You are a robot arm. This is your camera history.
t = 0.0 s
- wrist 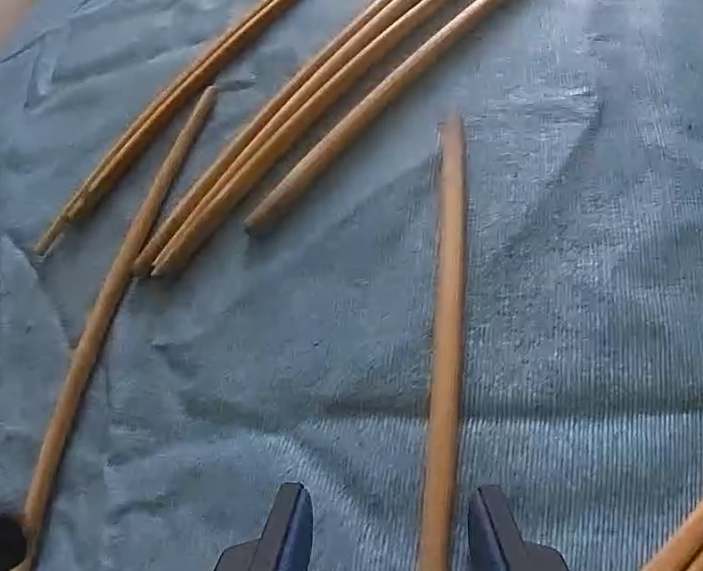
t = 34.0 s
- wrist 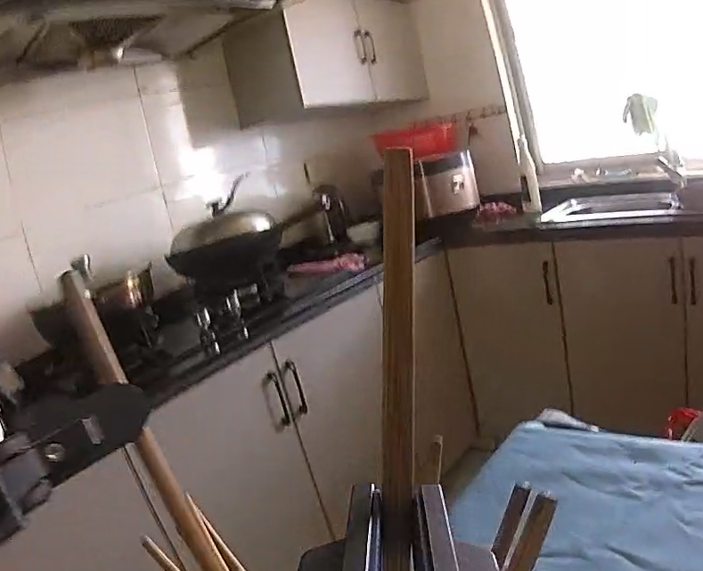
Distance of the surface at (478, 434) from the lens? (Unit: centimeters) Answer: 179.7 cm.
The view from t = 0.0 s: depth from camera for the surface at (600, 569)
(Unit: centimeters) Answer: 10.3 cm.
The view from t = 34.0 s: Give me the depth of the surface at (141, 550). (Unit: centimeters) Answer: 83.8 cm.
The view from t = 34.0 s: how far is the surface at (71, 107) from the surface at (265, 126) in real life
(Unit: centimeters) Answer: 70.1 cm.
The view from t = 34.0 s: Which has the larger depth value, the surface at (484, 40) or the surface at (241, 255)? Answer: The surface at (484, 40).
